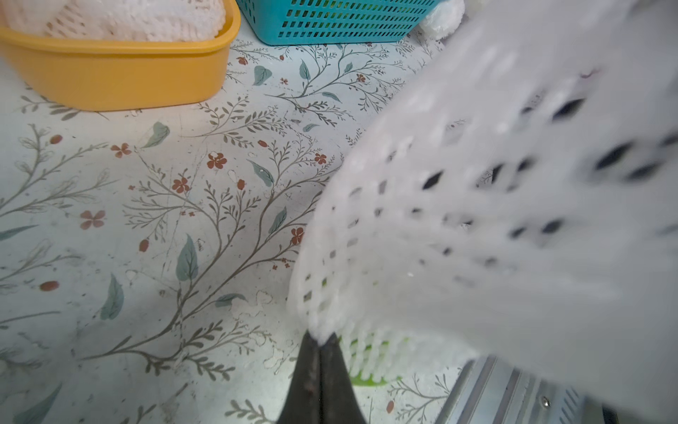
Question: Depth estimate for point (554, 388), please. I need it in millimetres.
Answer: about 255 millimetres

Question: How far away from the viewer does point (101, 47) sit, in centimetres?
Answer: about 14.1 centimetres

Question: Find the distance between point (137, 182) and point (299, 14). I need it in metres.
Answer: about 0.228 metres

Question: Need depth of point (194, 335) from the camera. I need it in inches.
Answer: about 6.2 inches

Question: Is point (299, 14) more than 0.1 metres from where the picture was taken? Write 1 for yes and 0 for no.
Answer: 1

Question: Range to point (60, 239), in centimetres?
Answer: about 14.9 centimetres

